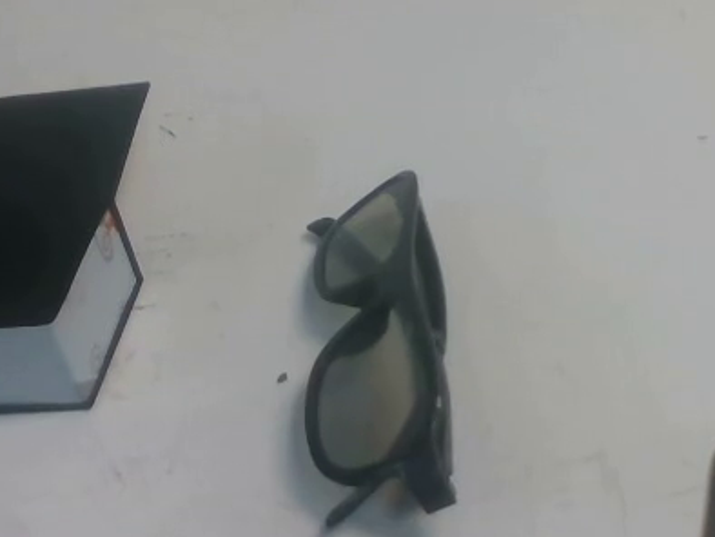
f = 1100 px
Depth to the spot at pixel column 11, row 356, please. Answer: About 13.8 inches
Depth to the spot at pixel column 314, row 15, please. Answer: About 22.8 inches
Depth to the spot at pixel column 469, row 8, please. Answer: About 21.7 inches
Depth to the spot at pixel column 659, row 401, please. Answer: About 12.4 inches
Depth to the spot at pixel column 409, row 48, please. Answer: About 20.9 inches
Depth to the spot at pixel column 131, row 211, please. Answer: About 18.2 inches
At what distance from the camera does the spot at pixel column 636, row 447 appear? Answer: About 12.0 inches
